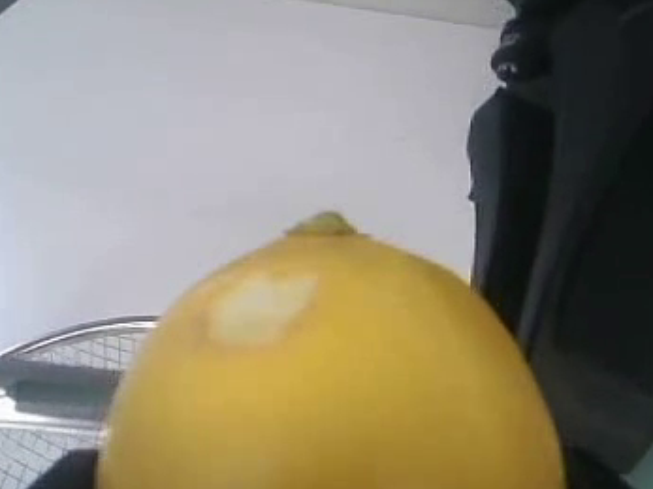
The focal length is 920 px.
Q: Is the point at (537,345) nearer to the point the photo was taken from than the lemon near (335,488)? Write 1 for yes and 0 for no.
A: 0
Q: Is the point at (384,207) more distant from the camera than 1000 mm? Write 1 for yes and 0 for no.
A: 0
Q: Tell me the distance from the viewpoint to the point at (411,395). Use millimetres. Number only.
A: 95
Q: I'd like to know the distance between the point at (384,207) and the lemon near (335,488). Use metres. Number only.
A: 0.464
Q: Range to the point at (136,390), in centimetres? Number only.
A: 10.3
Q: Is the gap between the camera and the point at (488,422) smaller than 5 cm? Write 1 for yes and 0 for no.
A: 0
